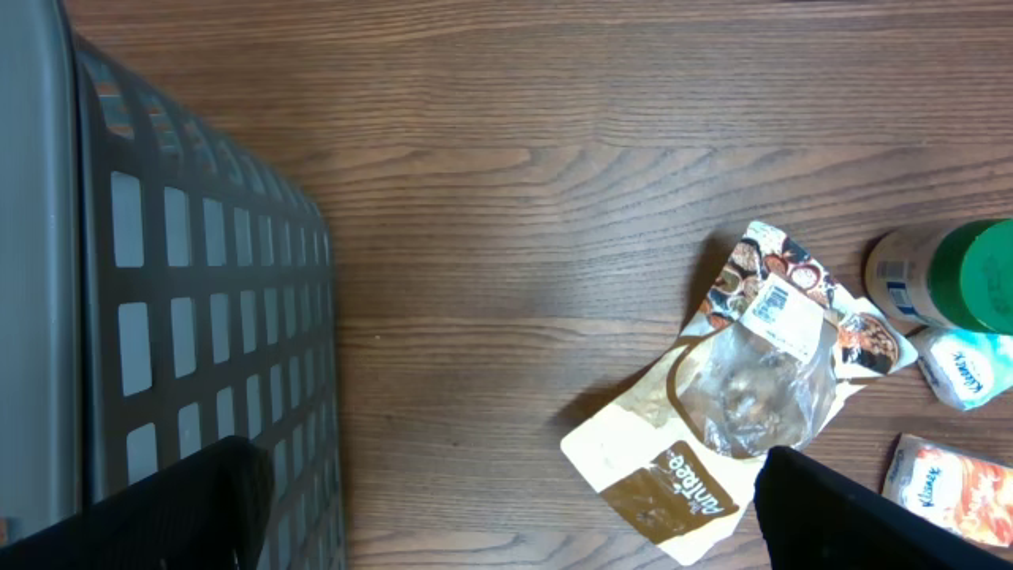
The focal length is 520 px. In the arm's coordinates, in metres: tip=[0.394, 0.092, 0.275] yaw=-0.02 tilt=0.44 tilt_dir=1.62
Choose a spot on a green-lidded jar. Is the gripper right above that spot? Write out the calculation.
Green-lidded jar: at (940, 263)
Where the gripper would land: (519, 327)
Gap right in the image ≈ 0.242 m
Gap up in the image ≈ 0.047 m
Image right, in the arm's axes = (cos(yaw), sin(yaw)) = (cos(-0.02), sin(-0.02)) = (1.000, -0.020)
Image up, in the arm's axes = (-sin(yaw), cos(yaw)) = (0.020, 1.000)
Move = gap right · image right + gap up · image up = 0.242 · (1.000, -0.020) + 0.047 · (0.020, 1.000) = (0.243, 0.042) m
Goal = tip + move = (0.394, 0.092) + (0.243, 0.042) = (0.637, 0.134) m
Distance to move = √(0.243² + 0.042²) = 0.247 m
Lined up (within 0.02 m)? 0.247 ≥ 0.02, so no
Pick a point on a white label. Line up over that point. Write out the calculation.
White label: at (782, 317)
Where the gripper would land: (519, 327)
Gap right in the image ≈ 0.165 m
Gap up in the image ≈ 0.013 m
Image right, in the arm's axes = (cos(yaw), sin(yaw)) = (cos(-0.02), sin(-0.02)) = (1.000, -0.020)
Image up, in the arm's axes = (-sin(yaw), cos(yaw)) = (0.020, 1.000)
Move = gap right · image right + gap up · image up = 0.165 · (1.000, -0.020) + 0.013 · (0.020, 1.000) = (0.165, 0.010) m
Goal = tip + move = (0.394, 0.092) + (0.165, 0.010) = (0.559, 0.102) m
Distance to move = √(0.165² + 0.010²) = 0.165 m
Lined up already (within 0.02 m)? 0.165 ≥ 0.02, so no
